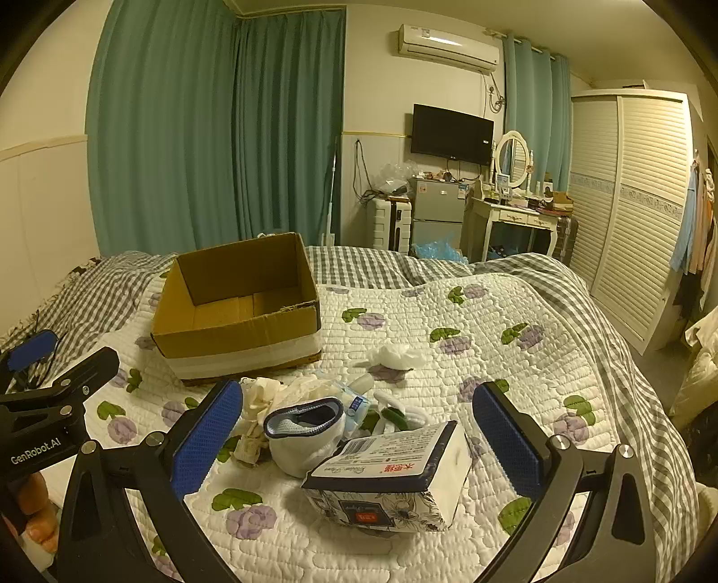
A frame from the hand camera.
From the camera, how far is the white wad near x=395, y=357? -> Approx. 35 cm
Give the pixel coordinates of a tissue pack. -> x=391, y=480
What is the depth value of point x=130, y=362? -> Approx. 33 cm
